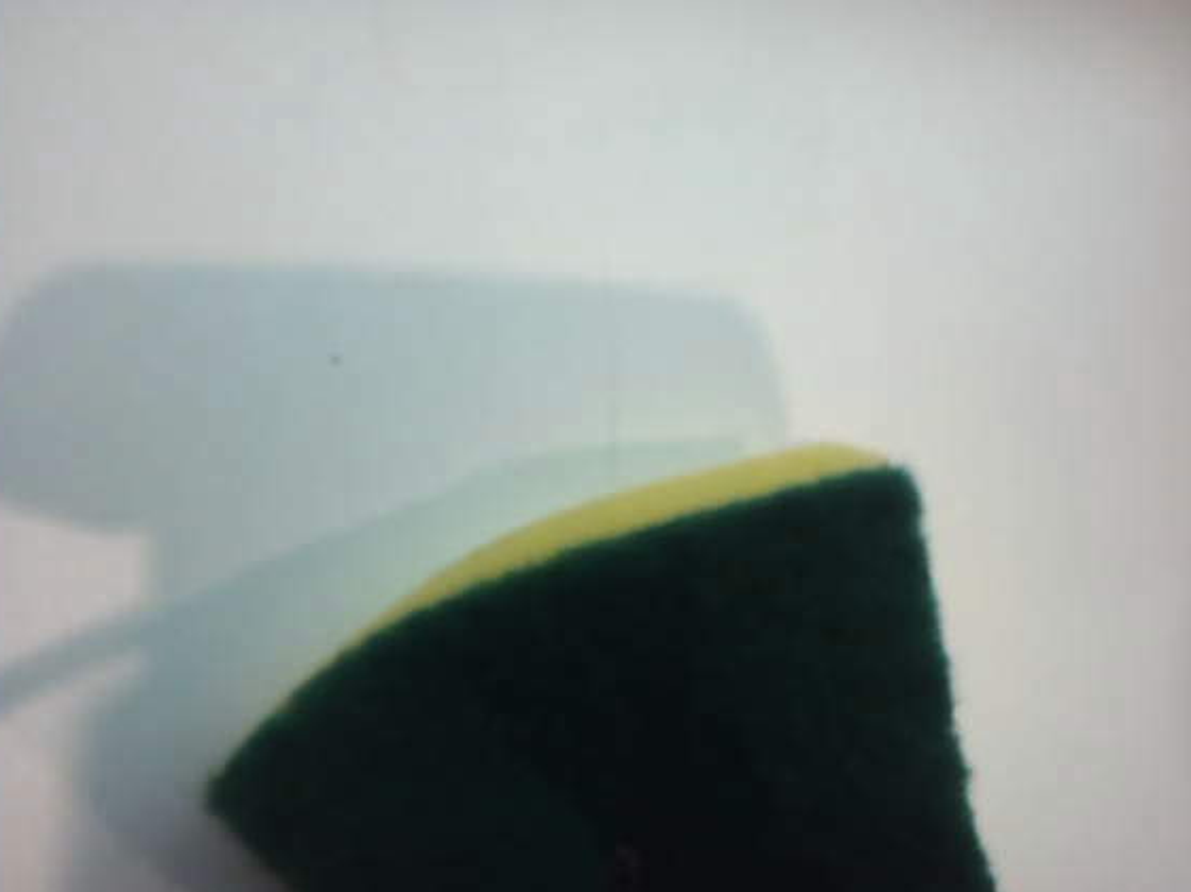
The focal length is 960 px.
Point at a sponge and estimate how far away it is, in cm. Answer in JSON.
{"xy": [688, 670], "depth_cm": 8.6}
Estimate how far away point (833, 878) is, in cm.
9.5
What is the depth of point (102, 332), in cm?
9.1
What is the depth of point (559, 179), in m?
0.109
